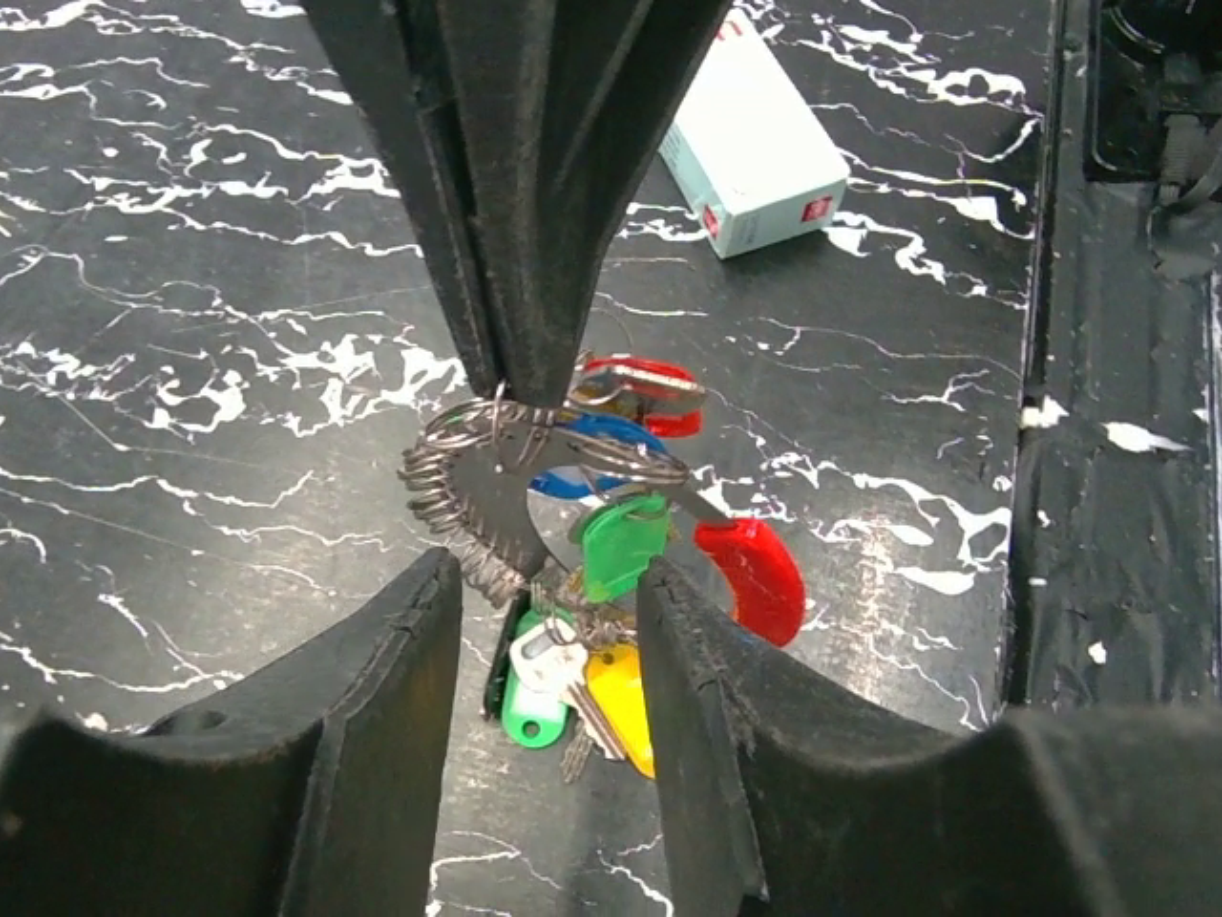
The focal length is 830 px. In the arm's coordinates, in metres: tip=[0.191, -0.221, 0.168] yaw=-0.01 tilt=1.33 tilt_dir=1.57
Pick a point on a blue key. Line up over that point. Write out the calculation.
Blue key: at (564, 486)
Where the gripper would land: (573, 705)
Offset right in the image ≈ 0.003 m
Offset up in the image ≈ 0.021 m
Image right, in the arm's axes = (cos(yaw), sin(yaw)) = (cos(-0.01), sin(-0.01)) = (1.000, -0.010)
Image up, in the arm's axes = (-sin(yaw), cos(yaw)) = (0.010, 1.000)
Move = offset right × image right + offset up × image up = 0.003 × (1.000, -0.010) + 0.021 × (0.010, 1.000) = (0.003, 0.021) m
Target = tip + move = (0.191, -0.221) + (0.003, 0.021) = (0.194, -0.200) m
Distance to move = √(0.003² + 0.021²) = 0.021 m
Lined up to begin with (within 0.02 m)? 0.021 ≥ 0.02, so no
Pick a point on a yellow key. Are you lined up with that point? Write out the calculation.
Yellow key: at (615, 663)
Where the gripper would land: (573, 705)
Offset right in the image ≈ 0.014 m
Offset up in the image ≈ 0.013 m
Image right, in the arm's axes = (cos(yaw), sin(yaw)) = (cos(-0.01), sin(-0.01)) = (1.000, -0.010)
Image up, in the arm's axes = (-sin(yaw), cos(yaw)) = (0.010, 1.000)
Move = offset right × image right + offset up × image up = 0.014 × (1.000, -0.010) + 0.013 × (0.010, 1.000) = (0.014, 0.013) m
Target = tip + move = (0.191, -0.221) + (0.014, 0.013) = (0.205, -0.208) m
Distance to move = √(0.014² + 0.013²) = 0.019 m
Lined up (within 0.02 m)? 0.019 < 0.02, so yes
